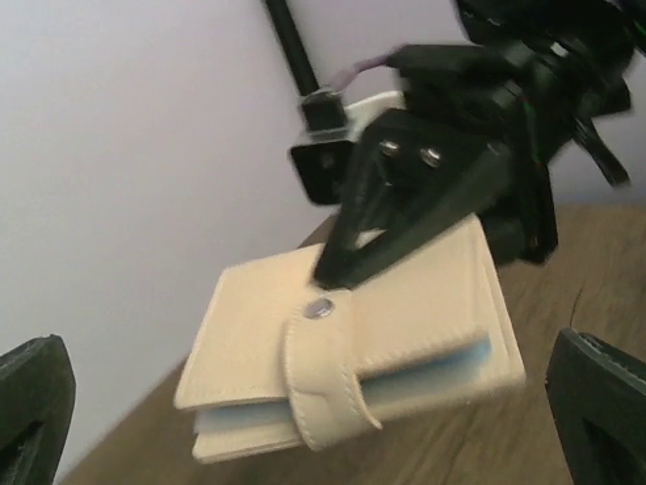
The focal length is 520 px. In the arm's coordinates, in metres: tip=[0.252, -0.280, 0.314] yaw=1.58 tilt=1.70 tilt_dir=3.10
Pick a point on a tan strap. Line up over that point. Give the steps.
Tan strap: pixel (332, 414)
Where the gripper would land: below the picture
Offset right in the picture ≈ -0.007 m
Offset up in the picture ≈ 0.034 m
Picture right, in the arm's axes = (cos(yaw), sin(yaw)) = (cos(1.58), sin(1.58)) = (-0.009, 1.000)
Picture up, in the arm's axes = (-sin(yaw), cos(yaw)) = (-1.000, -0.009)
Move = offset right * picture right + offset up * picture up = -0.007 * (-0.009, 1.000) + 0.034 * (-1.000, -0.009) = (-0.034, -0.007) m
New position = tip + move = (0.252, -0.280) + (-0.034, -0.007) = (0.218, -0.287) m
Distance to move = sqrt((-0.034)^2 + (-0.007)^2) = 0.035 m
Lined up to begin with (within 0.02 m)? 0.035 >= 0.02, so no
